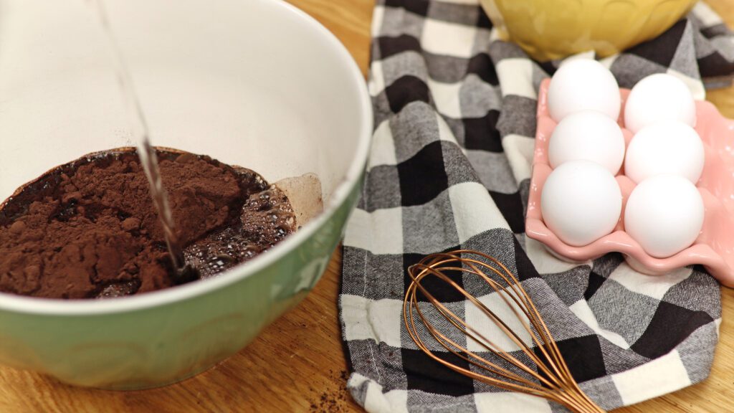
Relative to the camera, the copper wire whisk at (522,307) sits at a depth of 57.3 cm.
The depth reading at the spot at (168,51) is 59.8 cm.
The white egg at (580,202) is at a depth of 58.9 cm.
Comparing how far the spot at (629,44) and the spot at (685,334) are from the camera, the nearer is the spot at (685,334).
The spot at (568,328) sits 56.9 cm from the camera.
